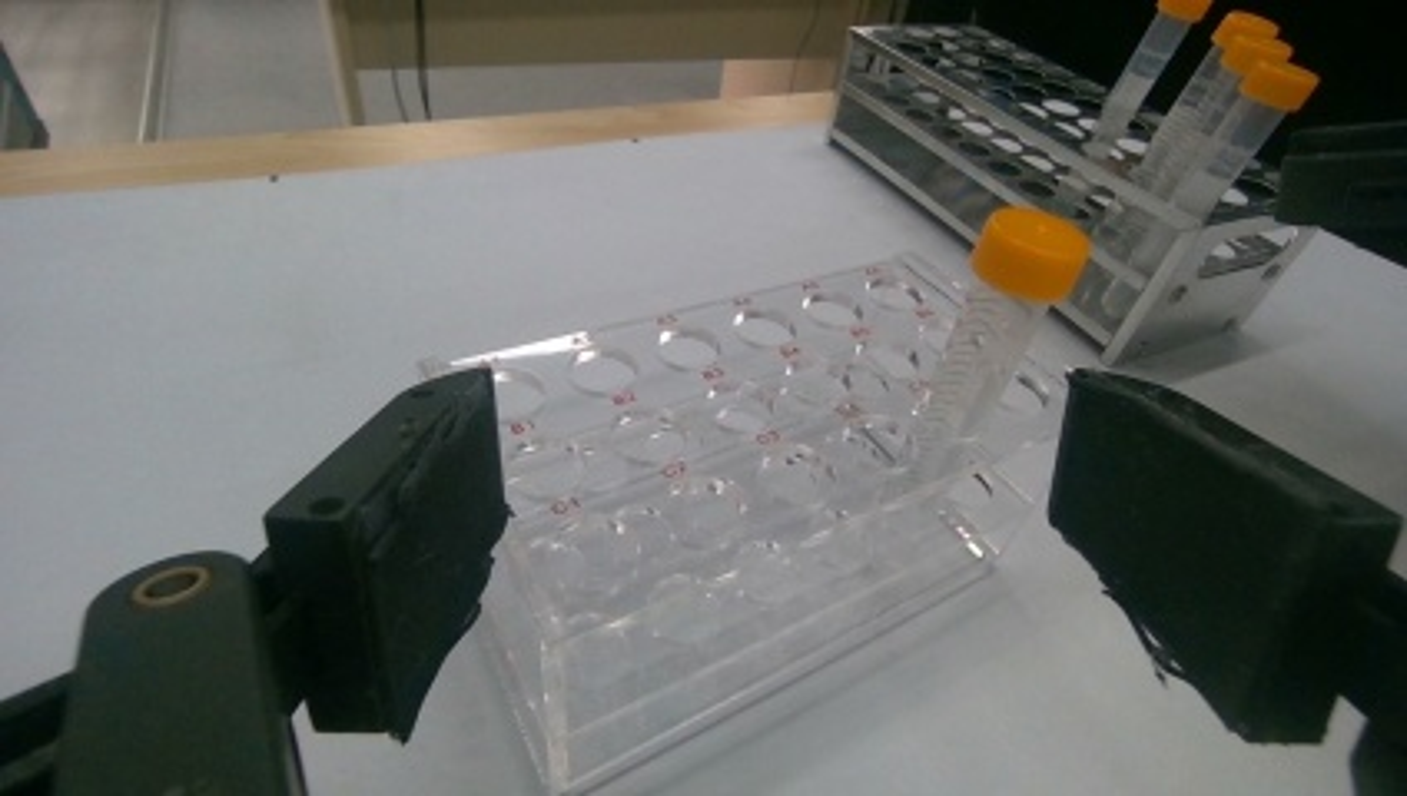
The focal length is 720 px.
Please work out how wide the orange cap at 1033,247 is. Measure in centimetres. Roughly is fine.
approximately 2 cm
How distant is the perforated rack at 731,538 from the orange cap at 1033,247, in centimetres? Roughly is fine.
approximately 8 cm
